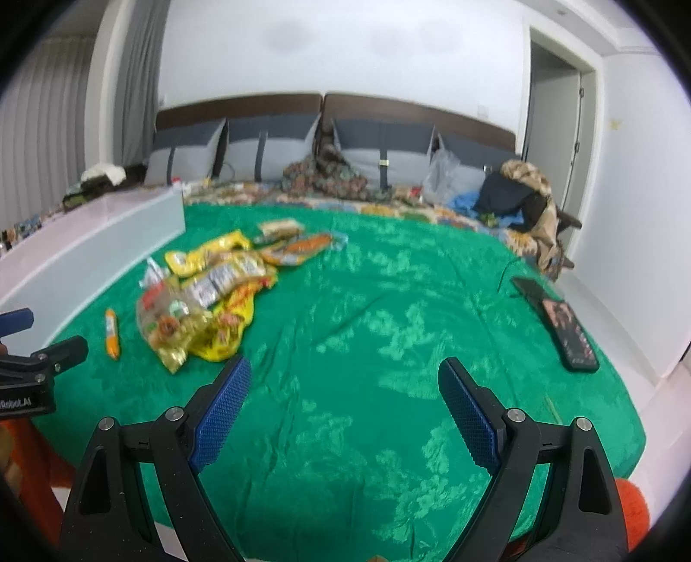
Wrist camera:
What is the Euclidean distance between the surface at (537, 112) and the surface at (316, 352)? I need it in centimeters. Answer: Roughly 244.2 cm.
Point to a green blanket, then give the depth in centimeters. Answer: (388, 329), 31.8 cm
